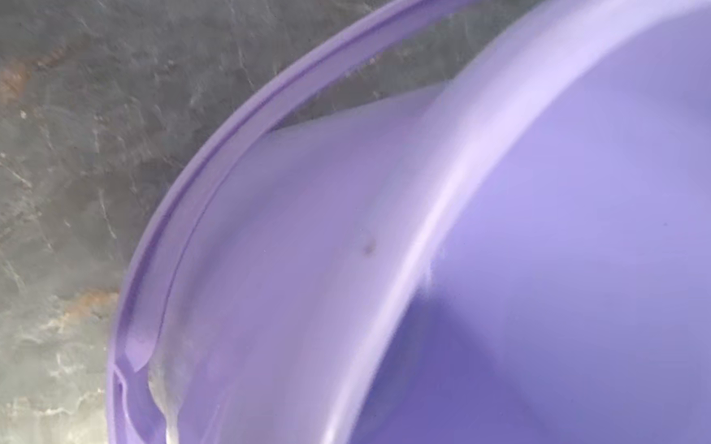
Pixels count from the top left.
The spot at (698, 188) or the spot at (14, 390): which one is nearer the camera?

It's the spot at (698, 188).

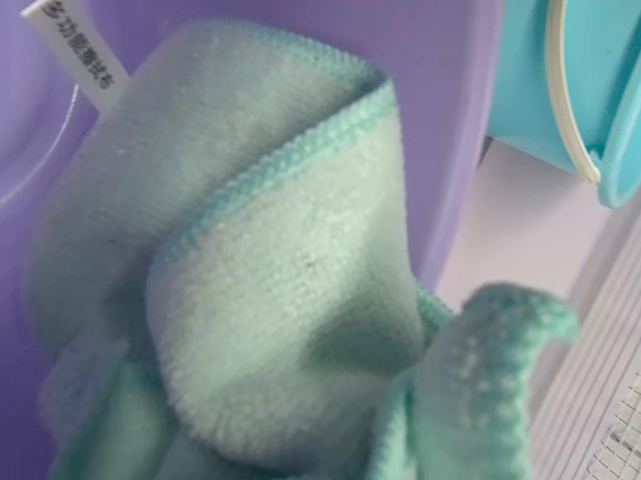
The spot at (610, 12) or the spot at (430, 125): which one is nearer the camera?

It's the spot at (430, 125).

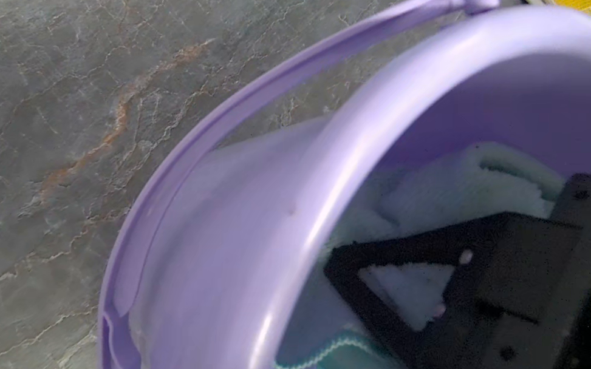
The spot at (7, 82) or the spot at (378, 321): which one is nearer the camera?

It's the spot at (378, 321).

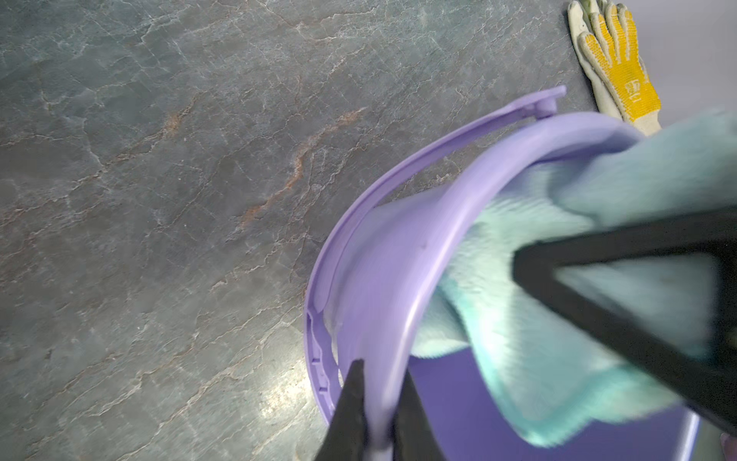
The spot at (470, 196) or the spot at (437, 78): which one is nearer the camera?

It's the spot at (470, 196).

